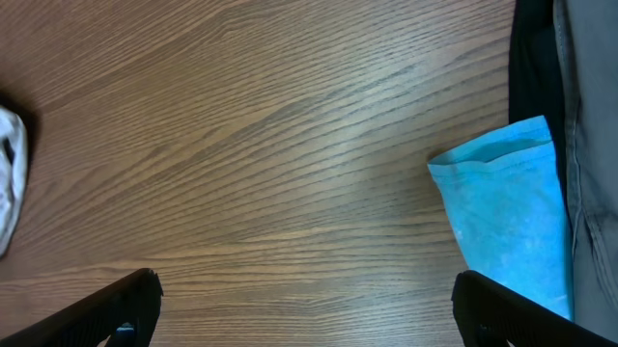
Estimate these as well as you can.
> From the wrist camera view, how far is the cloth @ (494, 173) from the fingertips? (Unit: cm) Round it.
20 centimeters
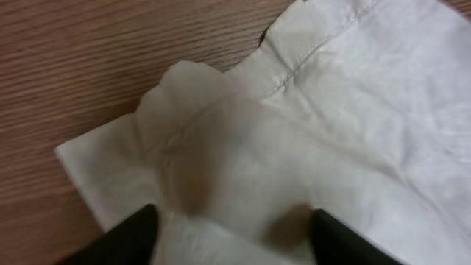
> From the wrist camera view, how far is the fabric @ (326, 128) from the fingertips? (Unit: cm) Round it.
8 centimeters
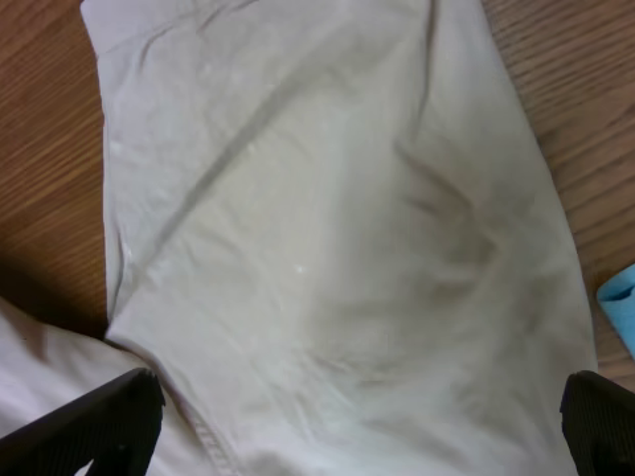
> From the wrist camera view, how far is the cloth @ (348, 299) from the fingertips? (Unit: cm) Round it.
15 centimeters
